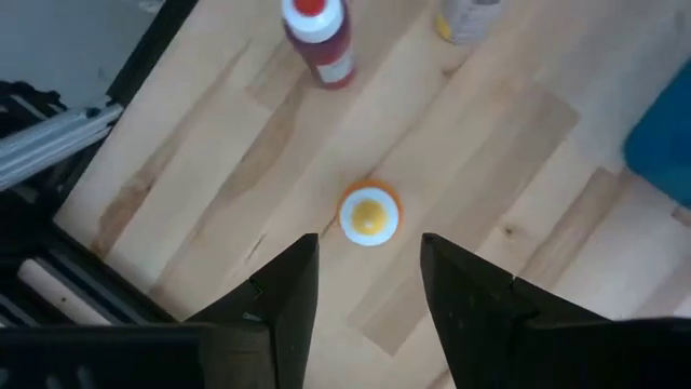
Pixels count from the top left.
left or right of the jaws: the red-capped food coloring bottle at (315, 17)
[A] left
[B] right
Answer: A
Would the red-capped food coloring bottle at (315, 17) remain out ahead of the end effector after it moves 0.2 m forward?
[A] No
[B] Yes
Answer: A
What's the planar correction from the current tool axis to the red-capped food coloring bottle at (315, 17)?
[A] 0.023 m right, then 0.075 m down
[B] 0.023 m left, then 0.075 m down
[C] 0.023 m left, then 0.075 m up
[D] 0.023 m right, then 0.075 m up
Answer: C
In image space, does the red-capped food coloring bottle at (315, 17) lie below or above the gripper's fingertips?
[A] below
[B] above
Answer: B
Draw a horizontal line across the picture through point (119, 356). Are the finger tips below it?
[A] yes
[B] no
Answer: B
